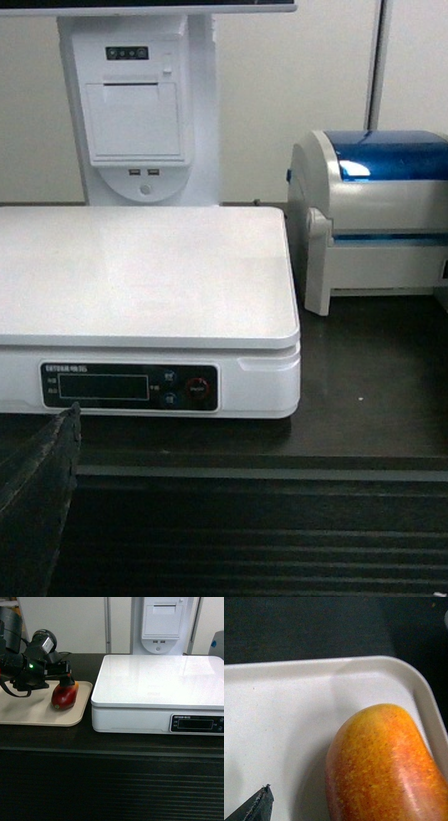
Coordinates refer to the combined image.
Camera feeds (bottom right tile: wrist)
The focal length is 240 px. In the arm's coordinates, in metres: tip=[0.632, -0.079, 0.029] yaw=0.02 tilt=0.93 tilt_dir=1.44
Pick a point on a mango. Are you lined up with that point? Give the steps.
Mango: at (399, 768)
Where the gripper would land if it went straight down: (367, 792)
Error right in the image ≈ 0.010 m
Error up in the image ≈ 0.007 m
Image right, in the arm's axes = (cos(yaw), sin(yaw)) = (cos(0.02), sin(0.02)) = (1.000, 0.020)
Image up, in the arm's axes = (-sin(yaw), cos(yaw)) = (-0.020, 1.000)
Move = error right × image right + error up × image up = 0.010 × (1.000, 0.020) + 0.007 × (-0.020, 1.000) = (0.010, 0.007) m
Target = tip + move = (0.632, -0.079) + (0.010, 0.007) = (0.642, -0.072) m
Distance to move = √(0.010² + 0.007²) = 0.012 m
Lined up (within 0.02 m)? 0.012 < 0.02, so yes
